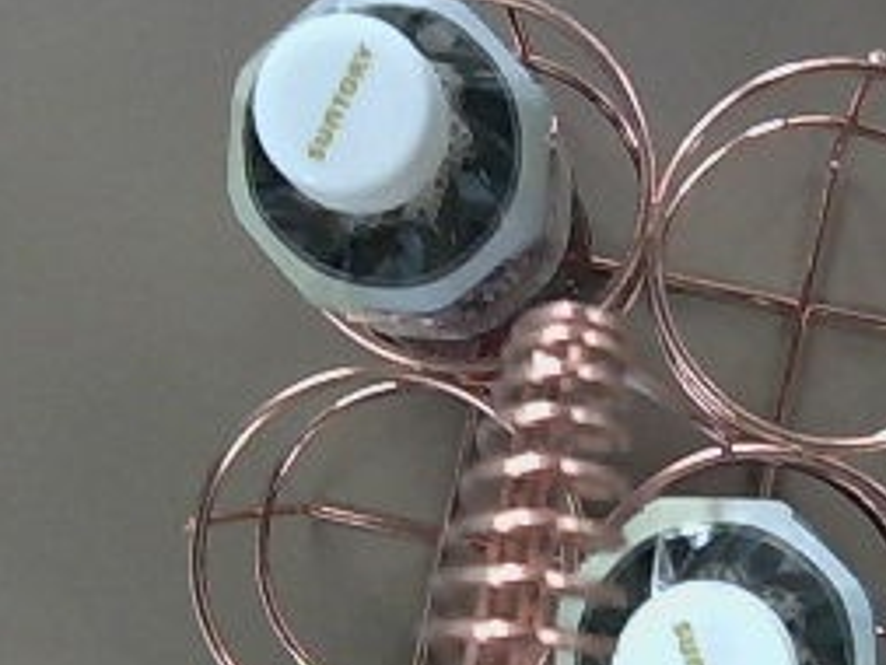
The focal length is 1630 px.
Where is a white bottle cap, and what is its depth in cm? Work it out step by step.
Position in the image: (348, 106)
Edges: (276, 38), (425, 186)
Size in pixels = sqrt((425 - 276)^2 + (186 - 38)^2) = 210 px
True size: about 3.3 cm
Distance = focal length * true size / size in pixels = 1630 * 3.3 / 210 = 25.6 cm
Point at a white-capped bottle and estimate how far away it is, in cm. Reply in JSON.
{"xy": [393, 159], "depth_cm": 26.6}
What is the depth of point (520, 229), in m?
0.305
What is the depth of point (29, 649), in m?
0.481
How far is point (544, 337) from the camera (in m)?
0.270
